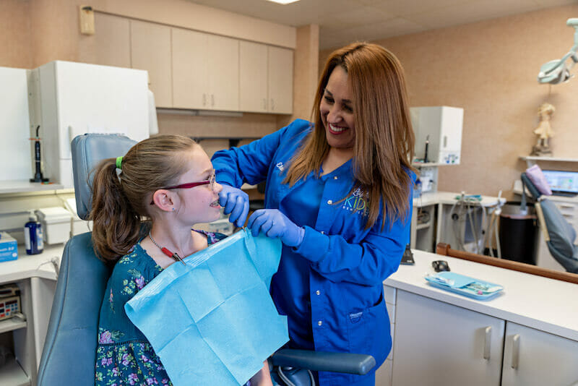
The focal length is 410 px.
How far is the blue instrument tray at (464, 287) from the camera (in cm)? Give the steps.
Endpoints: (427, 275), (500, 295)
True span ≈ 30.6 cm
Span in pixels = sqrt((500 - 427)^2 + (295 - 275)^2) = 76 px
Depth = focal length * true span / span in pixels = 410 * 30.6 / 76 = 165.1 cm
